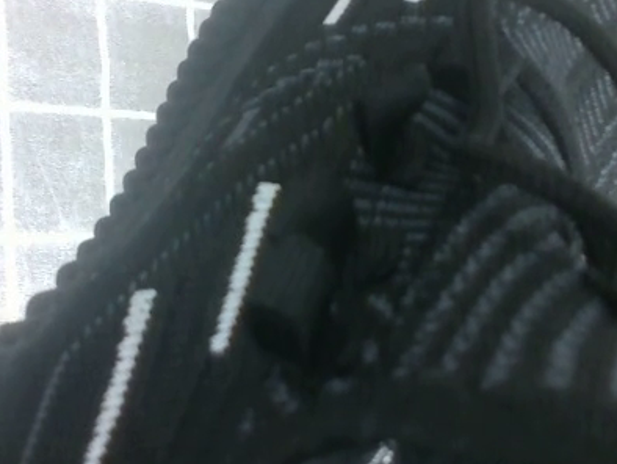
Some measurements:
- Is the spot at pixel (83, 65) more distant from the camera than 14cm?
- yes
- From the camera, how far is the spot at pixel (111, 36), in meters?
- 0.362m
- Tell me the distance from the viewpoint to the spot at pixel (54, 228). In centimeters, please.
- 34.1cm
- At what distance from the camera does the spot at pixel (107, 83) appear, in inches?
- 14.1in
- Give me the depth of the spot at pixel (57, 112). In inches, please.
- 13.6in
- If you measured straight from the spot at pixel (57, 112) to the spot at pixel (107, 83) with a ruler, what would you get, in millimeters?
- 24mm
